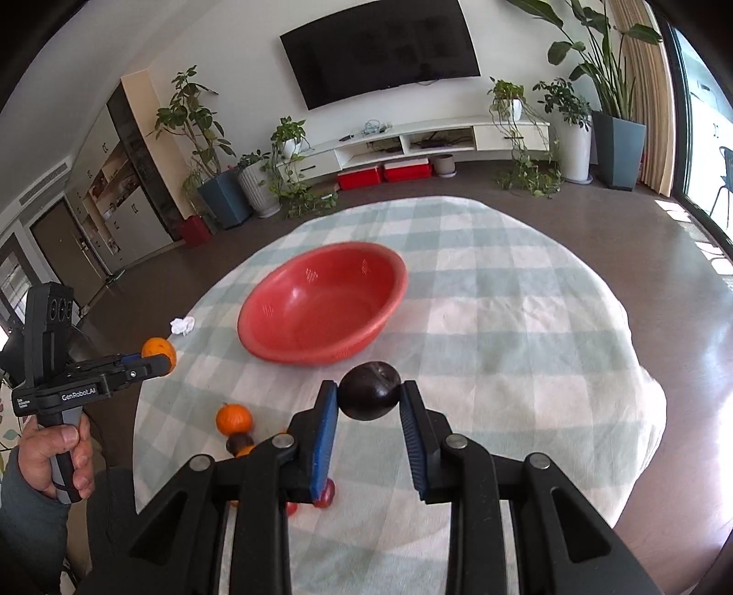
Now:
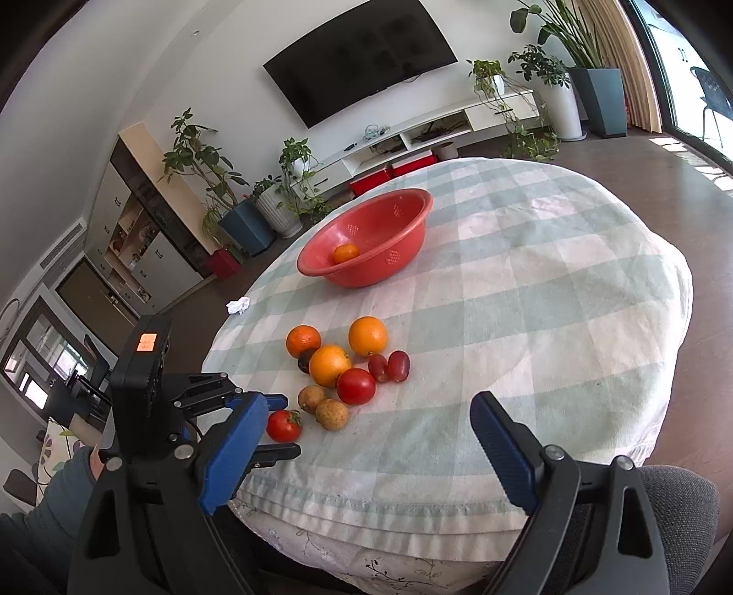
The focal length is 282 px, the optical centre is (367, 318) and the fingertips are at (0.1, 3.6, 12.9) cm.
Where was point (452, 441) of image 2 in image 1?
[359, 582]
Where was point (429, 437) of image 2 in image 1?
[340, 572]
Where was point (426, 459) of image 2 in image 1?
[334, 589]
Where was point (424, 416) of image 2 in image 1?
[339, 550]
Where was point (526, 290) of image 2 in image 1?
[479, 438]
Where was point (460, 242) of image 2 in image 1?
[426, 337]
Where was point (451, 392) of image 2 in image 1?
[369, 535]
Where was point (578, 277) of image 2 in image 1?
[543, 437]
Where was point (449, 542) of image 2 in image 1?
out of view
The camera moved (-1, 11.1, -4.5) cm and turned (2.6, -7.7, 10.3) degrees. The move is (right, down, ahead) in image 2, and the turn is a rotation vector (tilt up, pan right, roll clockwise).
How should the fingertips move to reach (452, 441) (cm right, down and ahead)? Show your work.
Same point in image 1: (359, 582)
Lens distortion: too large to triangulate
Depth by eye: about 16.9 cm
Right of the camera: about 5.7 cm
Down from the camera: about 8.3 cm
From the fingertips = (right, down, depth) - fingertips = (5.7, 8.3, 16.9) - (0.1, 3.6, 12.9) = (5.6, 4.7, 4.0) cm
If I closed now, would that point be between the fingertips? no
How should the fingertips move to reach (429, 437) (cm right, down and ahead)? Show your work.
Same point in image 1: (340, 572)
Lens distortion: too large to triangulate
Depth by eye: about 18.0 cm
Right of the camera: about 4.3 cm
Down from the camera: about 8.3 cm
From the fingertips = (right, down, depth) - fingertips = (4.3, 8.3, 18.0) - (0.1, 3.6, 12.9) = (4.2, 4.7, 5.1) cm
If I closed now, would that point be between the fingertips? no
